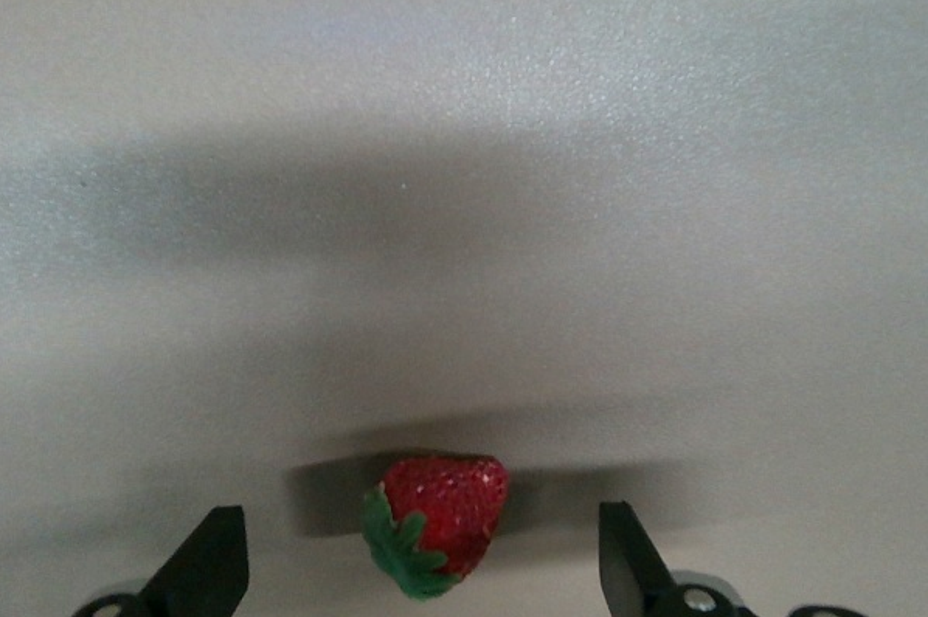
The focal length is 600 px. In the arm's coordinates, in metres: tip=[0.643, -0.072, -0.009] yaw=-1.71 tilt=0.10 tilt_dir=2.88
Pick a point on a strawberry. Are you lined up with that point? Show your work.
Strawberry: at (433, 510)
Spot straight below the gripper: (423, 515)
Error right in the image ≈ 0.004 m
Error up in the image ≈ 0.013 m
Image right, in the arm's axes = (cos(yaw), sin(yaw)) = (cos(-1.71), sin(-1.71)) = (-0.139, -0.990)
Image up, in the arm's axes = (-sin(yaw), cos(yaw)) = (0.990, -0.139)
Move = error right · image right + error up · image up = 0.004 · (-0.139, -0.990) + 0.013 · (0.990, -0.139) = (0.012, -0.006) m
Goal = tip + move = (0.643, -0.072) + (0.012, -0.006) = (0.655, -0.078) m
Distance to move = √(0.012² + (-0.006)²) = 0.013 m
Lined up (within 0.02 m)? 0.013 < 0.02, so yes
